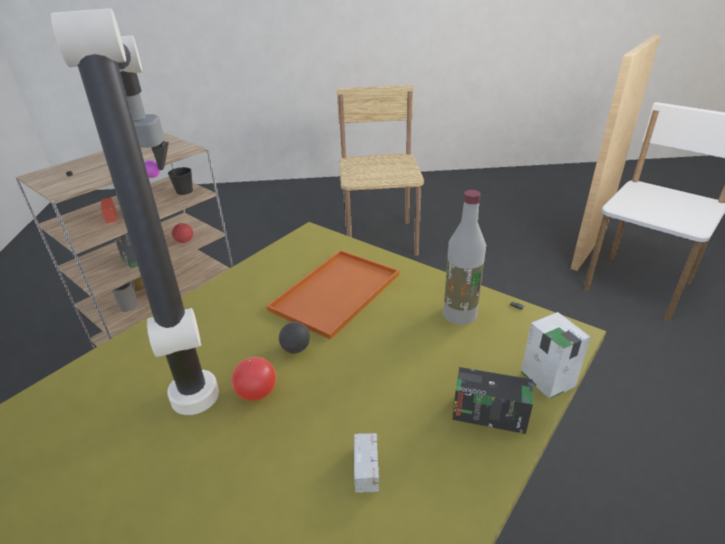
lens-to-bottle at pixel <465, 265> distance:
101.2 cm
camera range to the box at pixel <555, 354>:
87.2 cm
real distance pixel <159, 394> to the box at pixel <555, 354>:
74.0 cm
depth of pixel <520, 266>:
274.3 cm
